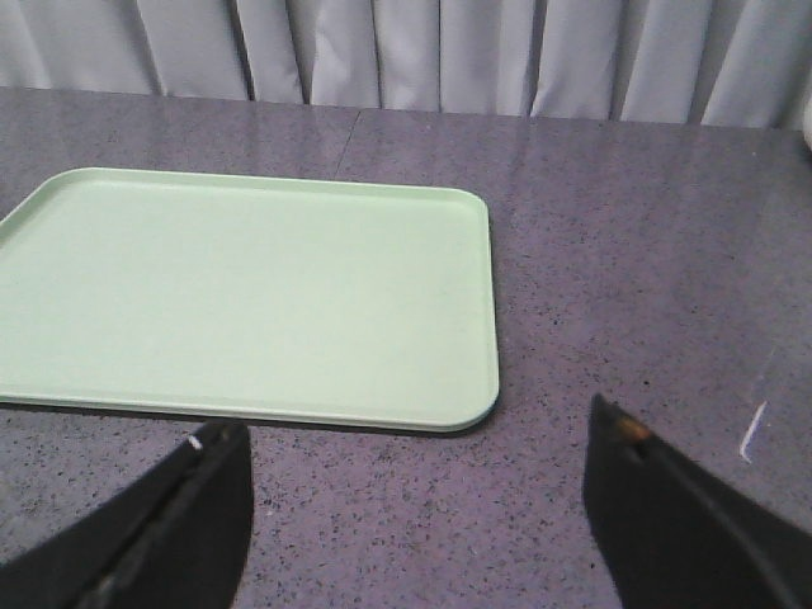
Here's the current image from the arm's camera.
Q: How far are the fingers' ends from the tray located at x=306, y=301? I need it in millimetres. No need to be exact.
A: 317 millimeters
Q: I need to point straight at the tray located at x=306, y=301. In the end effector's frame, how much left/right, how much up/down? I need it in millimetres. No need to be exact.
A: left by 70 millimeters; down by 86 millimeters
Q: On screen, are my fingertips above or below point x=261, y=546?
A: above
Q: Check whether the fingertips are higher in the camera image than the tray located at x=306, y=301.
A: no
